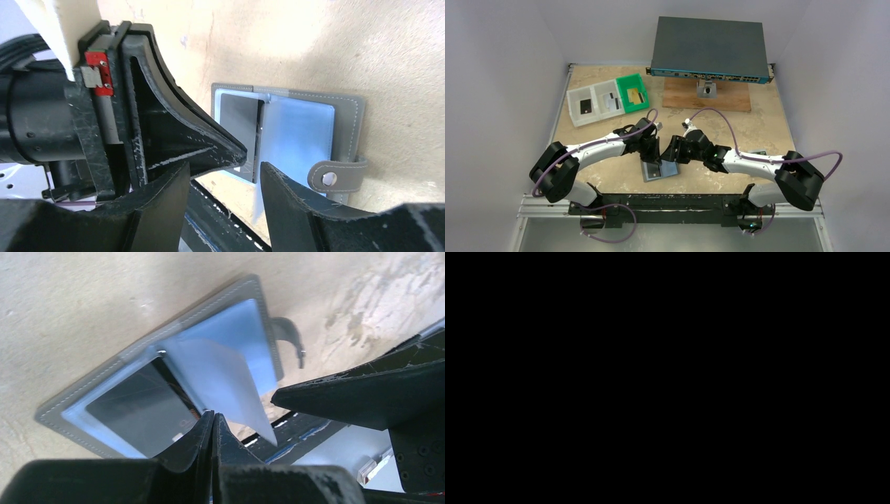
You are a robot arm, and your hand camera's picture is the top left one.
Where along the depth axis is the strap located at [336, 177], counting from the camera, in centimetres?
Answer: 13.7 cm
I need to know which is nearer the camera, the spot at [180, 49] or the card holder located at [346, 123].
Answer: the card holder located at [346, 123]
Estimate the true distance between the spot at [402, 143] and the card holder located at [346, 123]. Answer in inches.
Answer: 1.4 in
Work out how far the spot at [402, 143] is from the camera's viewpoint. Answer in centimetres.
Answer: 14.6 cm
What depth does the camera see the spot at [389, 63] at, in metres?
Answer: 0.143 m
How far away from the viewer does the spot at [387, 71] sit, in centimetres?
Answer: 14.5 cm
